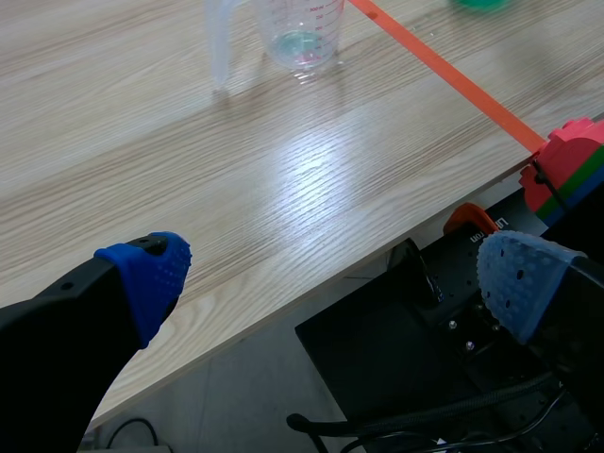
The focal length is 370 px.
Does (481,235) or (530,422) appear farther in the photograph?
(481,235)

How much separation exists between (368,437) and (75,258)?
35.4 centimetres

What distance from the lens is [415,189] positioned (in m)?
0.293

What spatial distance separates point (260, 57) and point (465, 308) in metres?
0.377

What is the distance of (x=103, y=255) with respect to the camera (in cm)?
8.7

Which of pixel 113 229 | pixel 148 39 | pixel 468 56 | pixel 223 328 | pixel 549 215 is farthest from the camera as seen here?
pixel 148 39

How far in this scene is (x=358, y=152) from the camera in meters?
0.311

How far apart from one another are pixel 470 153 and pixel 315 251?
0.515 feet

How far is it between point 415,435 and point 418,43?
415 millimetres

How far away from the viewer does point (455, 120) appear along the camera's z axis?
1.064ft

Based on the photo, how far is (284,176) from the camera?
0.302 m

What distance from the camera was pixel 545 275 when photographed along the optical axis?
85 mm

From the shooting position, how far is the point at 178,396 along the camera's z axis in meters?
0.901

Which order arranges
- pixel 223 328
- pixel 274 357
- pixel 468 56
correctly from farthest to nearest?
pixel 274 357
pixel 468 56
pixel 223 328

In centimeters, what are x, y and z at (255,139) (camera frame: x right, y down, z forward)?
(-4.3, -8.2, 32.1)

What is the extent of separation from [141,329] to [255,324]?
6.18 inches

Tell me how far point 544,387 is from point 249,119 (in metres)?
0.428

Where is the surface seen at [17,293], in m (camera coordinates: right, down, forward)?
(-0.205, 0.042, 0.261)

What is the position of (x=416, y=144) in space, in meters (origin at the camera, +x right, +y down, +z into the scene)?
(0.094, -0.076, 0.313)

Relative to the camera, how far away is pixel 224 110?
33.8 cm

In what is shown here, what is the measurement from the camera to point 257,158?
0.311 metres

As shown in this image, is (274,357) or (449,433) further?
(274,357)

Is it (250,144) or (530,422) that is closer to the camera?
(250,144)
